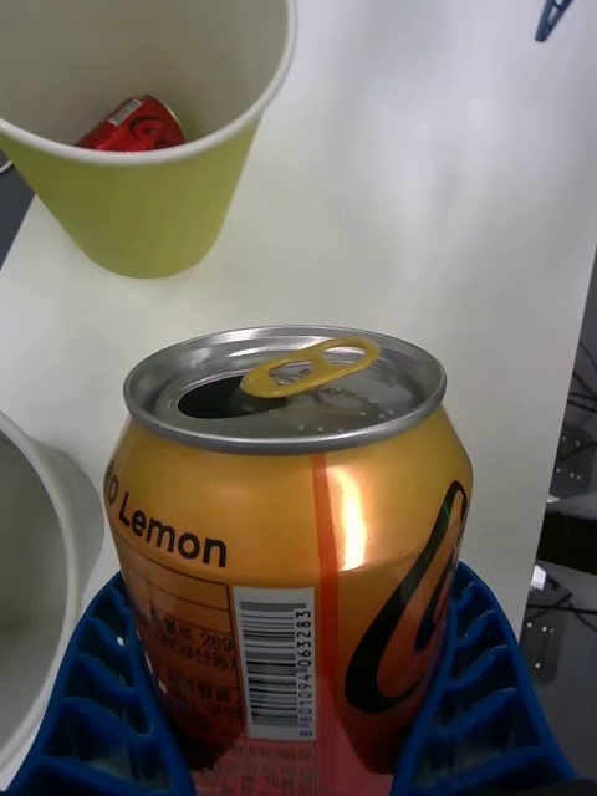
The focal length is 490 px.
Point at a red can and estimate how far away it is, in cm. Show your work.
Position in the image: (136, 126)
Edges: (84, 136), (175, 118)
Span in the image = sqrt((175 - 84)^2 + (136 - 118)^2) = 93 px
Actual span: about 8.1 cm
Depth = focal length * actual span / span in the image = 490 * 8.1 / 93 = 42.7 cm
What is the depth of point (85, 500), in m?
0.423
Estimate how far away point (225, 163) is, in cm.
30.7
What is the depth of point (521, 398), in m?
0.556
